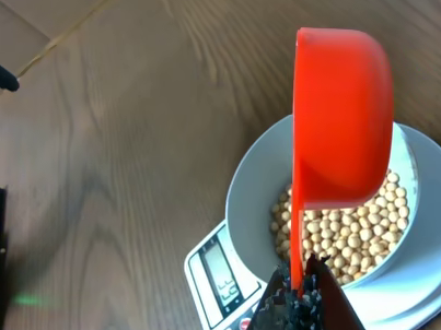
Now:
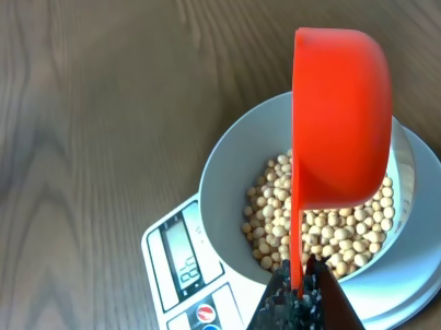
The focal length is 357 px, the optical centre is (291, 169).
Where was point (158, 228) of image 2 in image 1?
[197, 252]
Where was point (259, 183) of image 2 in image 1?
[282, 199]
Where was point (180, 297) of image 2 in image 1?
[223, 314]
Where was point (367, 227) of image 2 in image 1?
[384, 228]
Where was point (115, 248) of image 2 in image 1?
[162, 275]
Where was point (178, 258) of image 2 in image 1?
[218, 278]
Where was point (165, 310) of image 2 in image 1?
[212, 327]
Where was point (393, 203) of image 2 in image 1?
[407, 203]
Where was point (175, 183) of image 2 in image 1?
[209, 208]
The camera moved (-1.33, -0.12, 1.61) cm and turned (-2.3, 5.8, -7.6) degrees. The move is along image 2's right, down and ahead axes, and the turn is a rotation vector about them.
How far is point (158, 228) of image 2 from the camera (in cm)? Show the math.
Match in image 1: (197, 252)
Lens distortion: small
Without the rotation = (197, 252) rotated by (2.3, -5.8, 7.6) degrees = (149, 224)
Parallax in x = 149 − 158 = -9 px, too small to triangulate
Depth ≈ 28.3 cm
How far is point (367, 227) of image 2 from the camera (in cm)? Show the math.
Match in image 1: (384, 228)
Lens distortion: small
Without the rotation = (384, 228) rotated by (2.3, -5.8, 7.6) degrees = (339, 221)
Parallax in x = 339 − 367 = -28 px
Pixels from centre = 339 − 291 = 48 px
Depth = (focal length × move right − pixels from centre × move ahead) / parallax = (357 × (-1.33) − 48 × 1.61) / (-28) = (-474.81 − 77.28) / (-28) = -552.09 / (-28) = 19.7 cm
